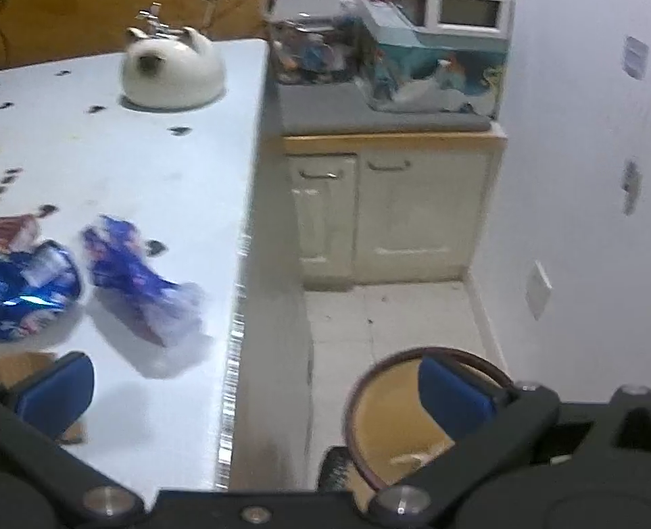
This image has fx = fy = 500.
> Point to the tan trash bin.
392,419
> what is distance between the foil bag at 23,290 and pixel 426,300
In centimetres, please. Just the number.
122.9
